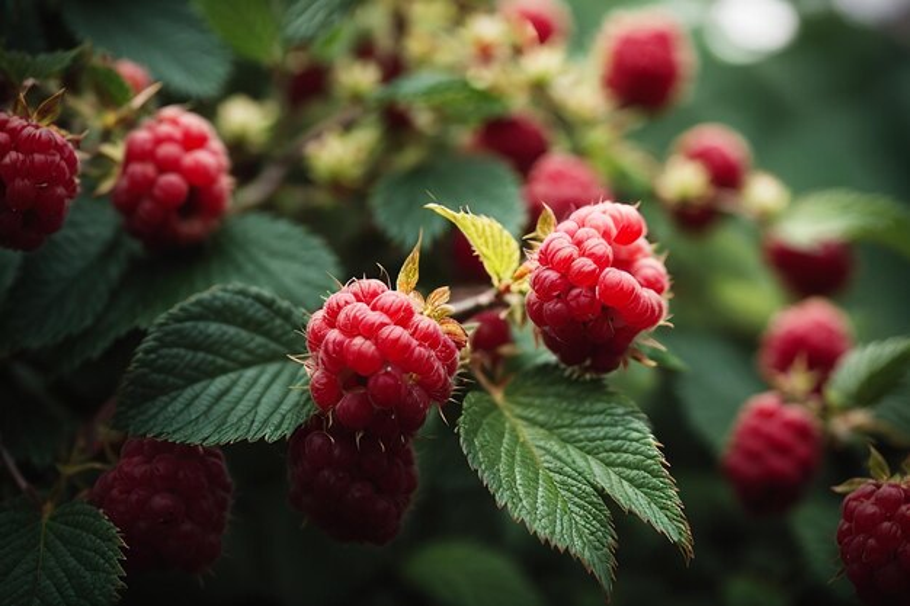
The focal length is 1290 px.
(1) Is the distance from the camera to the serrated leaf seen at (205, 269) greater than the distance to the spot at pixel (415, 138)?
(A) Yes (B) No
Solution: B
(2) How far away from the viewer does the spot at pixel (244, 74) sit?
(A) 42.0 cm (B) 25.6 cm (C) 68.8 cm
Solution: B
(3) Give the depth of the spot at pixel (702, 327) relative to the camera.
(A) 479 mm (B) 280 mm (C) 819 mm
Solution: B
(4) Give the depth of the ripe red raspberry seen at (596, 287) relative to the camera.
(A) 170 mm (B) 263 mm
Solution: A
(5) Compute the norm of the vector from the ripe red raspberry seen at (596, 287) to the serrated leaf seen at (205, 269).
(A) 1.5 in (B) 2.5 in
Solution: B
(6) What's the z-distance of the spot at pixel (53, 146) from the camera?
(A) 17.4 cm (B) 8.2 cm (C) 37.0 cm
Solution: A
